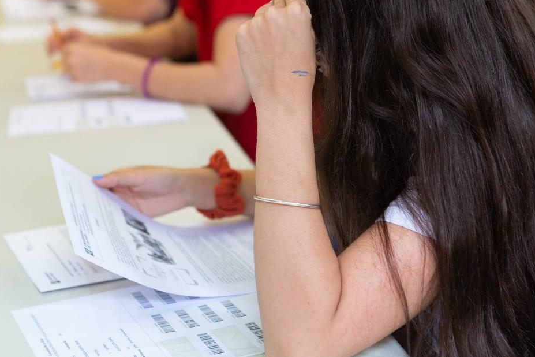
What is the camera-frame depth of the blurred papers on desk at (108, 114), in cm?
227.5
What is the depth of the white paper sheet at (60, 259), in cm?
178.2
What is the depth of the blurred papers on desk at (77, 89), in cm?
253.1
